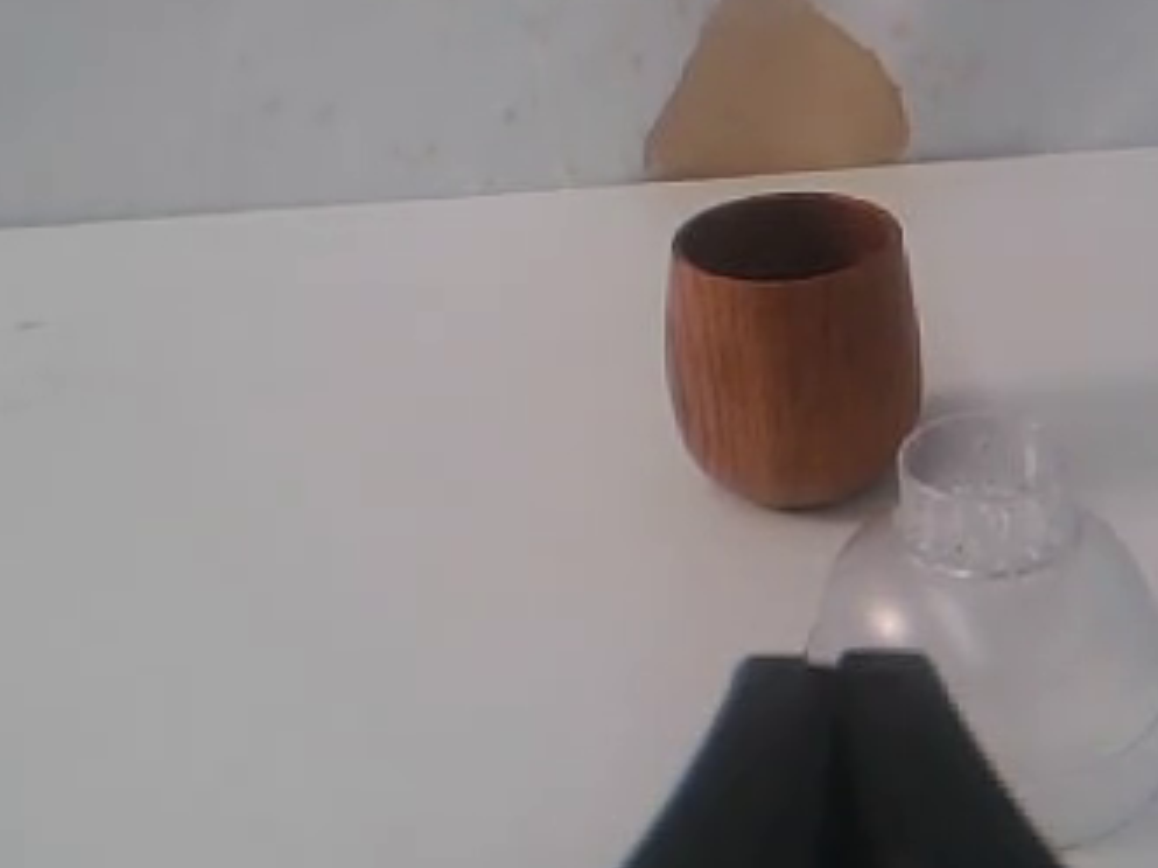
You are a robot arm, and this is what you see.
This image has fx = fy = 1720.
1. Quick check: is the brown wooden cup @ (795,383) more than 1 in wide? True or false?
true
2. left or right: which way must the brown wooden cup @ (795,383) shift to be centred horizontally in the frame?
left
